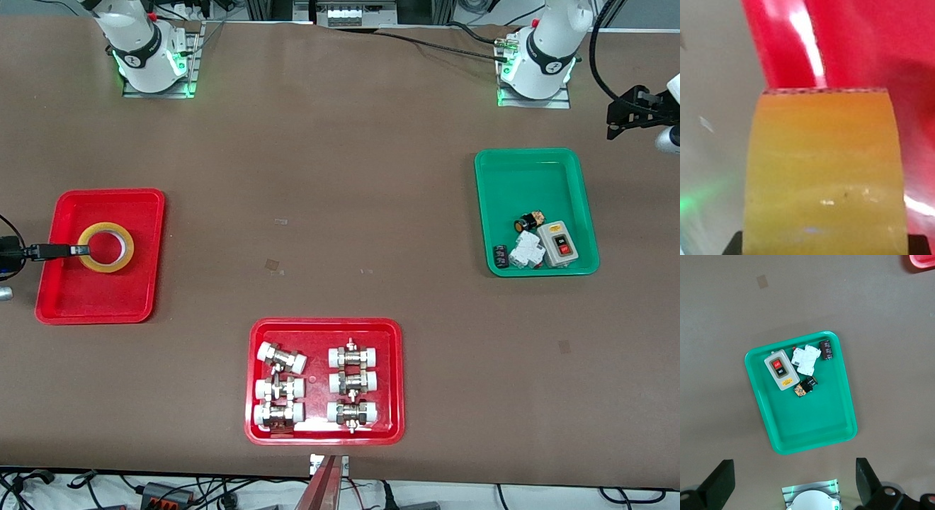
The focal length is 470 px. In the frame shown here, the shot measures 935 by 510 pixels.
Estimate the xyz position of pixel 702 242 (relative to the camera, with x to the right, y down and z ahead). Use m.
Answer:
(-0.211, 0.232, 1.002)

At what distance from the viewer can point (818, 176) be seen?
0.147 metres

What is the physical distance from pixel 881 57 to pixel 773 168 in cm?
10.4

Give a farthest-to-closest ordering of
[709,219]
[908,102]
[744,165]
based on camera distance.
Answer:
[709,219] > [744,165] > [908,102]

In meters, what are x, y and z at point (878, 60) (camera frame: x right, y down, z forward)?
(0.036, -0.034, 0.231)

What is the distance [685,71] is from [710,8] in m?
0.165

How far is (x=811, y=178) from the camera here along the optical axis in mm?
147

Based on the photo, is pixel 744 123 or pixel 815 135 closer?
pixel 815 135

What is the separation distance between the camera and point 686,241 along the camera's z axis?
122.1cm

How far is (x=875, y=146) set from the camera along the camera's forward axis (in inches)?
5.86

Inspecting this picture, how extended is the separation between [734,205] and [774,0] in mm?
423

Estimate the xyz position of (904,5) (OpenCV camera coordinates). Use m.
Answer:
(0.042, -0.054, 0.198)

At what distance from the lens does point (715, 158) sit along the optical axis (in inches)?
23.87

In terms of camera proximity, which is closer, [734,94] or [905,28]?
[905,28]

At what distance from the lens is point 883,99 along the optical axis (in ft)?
0.533

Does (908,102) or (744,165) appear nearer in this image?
(908,102)

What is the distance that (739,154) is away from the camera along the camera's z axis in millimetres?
515

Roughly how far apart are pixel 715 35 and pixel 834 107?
10.94 inches

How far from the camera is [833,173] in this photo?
146 mm

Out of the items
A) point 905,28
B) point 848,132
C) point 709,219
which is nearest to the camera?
point 848,132

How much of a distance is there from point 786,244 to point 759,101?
5.2cm

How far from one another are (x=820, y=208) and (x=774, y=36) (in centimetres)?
14.4

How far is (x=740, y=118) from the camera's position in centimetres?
45.7
